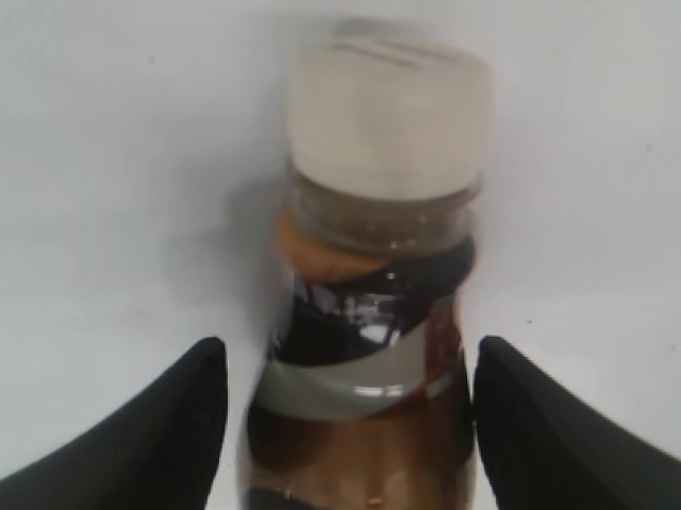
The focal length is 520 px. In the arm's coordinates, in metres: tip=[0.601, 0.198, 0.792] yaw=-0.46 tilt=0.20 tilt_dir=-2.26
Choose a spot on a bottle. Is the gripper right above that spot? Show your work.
Bottle: at (367, 320)
Where the gripper would land: (350, 375)
Error right in the image ≈ 0.003 m
Error up in the image ≈ 0.036 m
Image right, in the arm's axes = (cos(yaw), sin(yaw)) = (cos(-0.46), sin(-0.46)) = (0.896, -0.444)
Image up, in the arm's axes = (-sin(yaw), cos(yaw)) = (0.444, 0.896)
Move = error right × image right + error up × image up = 0.003 × (0.896, -0.444) + 0.036 × (0.444, 0.896) = (0.019, 0.031) m
New position = tip + move = (0.601, 0.198) + (0.019, 0.031) = (0.620, 0.229) m
Distance to move = √(0.019² + 0.031²) = 0.036 m
Lined up (within 0.02 m)? 0.036 ≥ 0.02, so no
